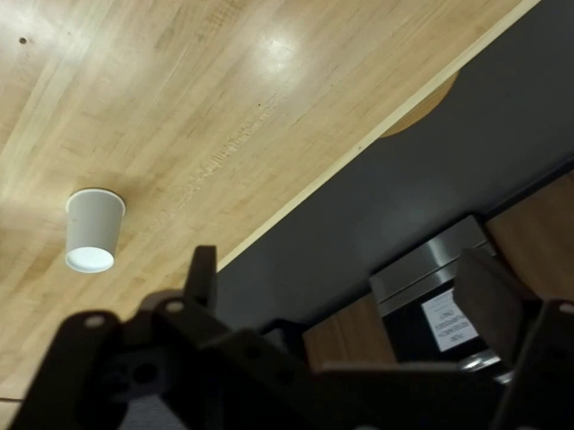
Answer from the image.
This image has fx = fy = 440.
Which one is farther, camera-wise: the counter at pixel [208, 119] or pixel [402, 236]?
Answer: Pixel [402, 236]
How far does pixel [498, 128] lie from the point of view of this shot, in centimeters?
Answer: 199.1 cm
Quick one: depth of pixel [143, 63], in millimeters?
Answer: 452 mm
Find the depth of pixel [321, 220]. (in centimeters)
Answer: 222.5 cm
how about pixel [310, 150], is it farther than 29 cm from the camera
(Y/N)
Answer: Y
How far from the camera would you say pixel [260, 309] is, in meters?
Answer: 2.794 m
